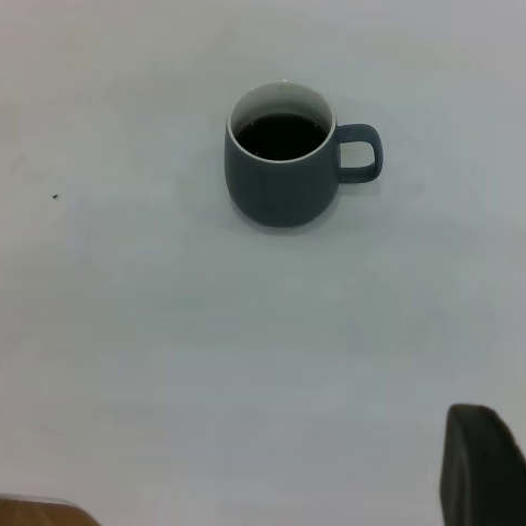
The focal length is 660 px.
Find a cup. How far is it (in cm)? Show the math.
Pixel: (279, 191)
Endpoints: (253, 87), (329, 204)
Apparent span = sqrt((329 - 253)^2 + (204 - 87)^2) = 140 px
Actual span ≈ 11.3 cm
Distance from the camera = focal length * actual span / apparent span = 660 * 11.3 / 140 = 53.3 cm
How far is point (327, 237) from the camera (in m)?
0.565
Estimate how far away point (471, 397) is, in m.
0.497
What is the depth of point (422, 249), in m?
0.559
